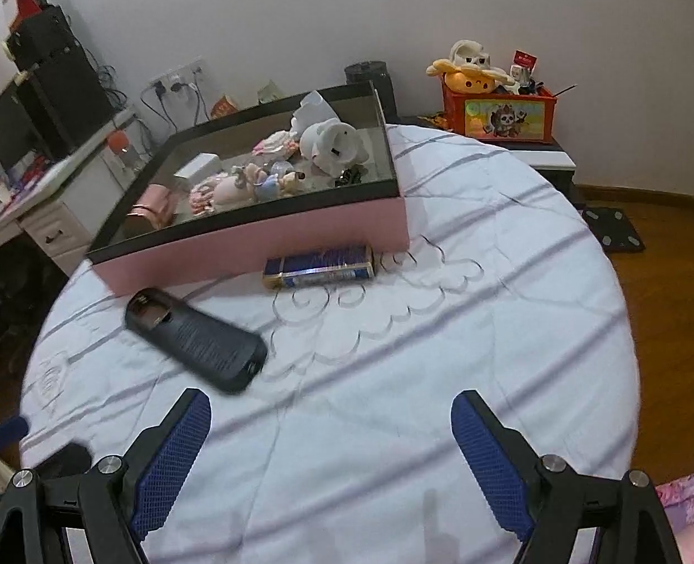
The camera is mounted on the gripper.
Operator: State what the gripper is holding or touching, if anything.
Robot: The gripper is open and doesn't appear to be holding anything.
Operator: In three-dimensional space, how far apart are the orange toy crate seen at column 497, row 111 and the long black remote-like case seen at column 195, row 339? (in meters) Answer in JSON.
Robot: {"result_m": 0.967}
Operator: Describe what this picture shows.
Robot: A gripper's two open jaws face a round table with a white quilted cover, on which sit a pink-sided box of small items, a long black case and a dark blue object, with a cluttered desk and an orange crate of toys in the background.
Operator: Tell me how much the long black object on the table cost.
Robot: I can't tell its price from the photo.
